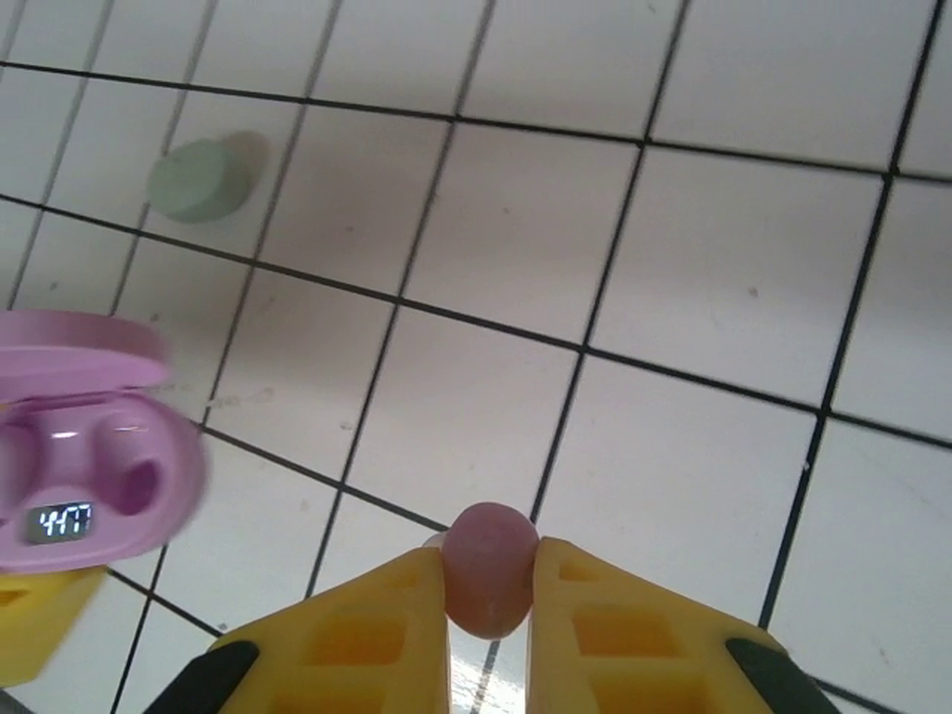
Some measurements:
Printing this photo line by line beginning at the top, would the lid near (54,353) start printing later than the display near (64,521)?
Answer:
No
If you faced the camera, which of your ears, right or left, would be farther from the pink charging case near (104,469)?
Answer:
Left
Tapping the lid near (54,353) on its right edge sends it which way, away from the centre or toward the centre of the image?
Answer:
Away from the centre
